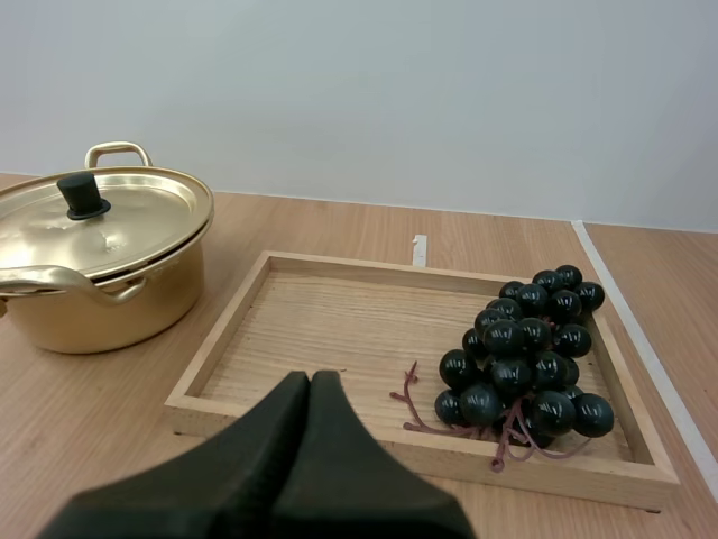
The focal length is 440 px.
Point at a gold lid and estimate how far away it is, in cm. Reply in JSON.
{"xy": [160, 208], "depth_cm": 31.5}
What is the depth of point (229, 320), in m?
0.289
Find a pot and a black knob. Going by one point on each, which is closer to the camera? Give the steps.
Pot: pixel (103, 268), depth ≈ 24.7 cm
Black knob: pixel (79, 188), depth ≈ 28.1 cm
Comparison: 24.7 < 28.1
Closer to the camera: pot
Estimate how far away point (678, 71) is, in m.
0.371
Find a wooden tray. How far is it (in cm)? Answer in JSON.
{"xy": [360, 319], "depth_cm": 31.6}
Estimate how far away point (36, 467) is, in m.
0.227
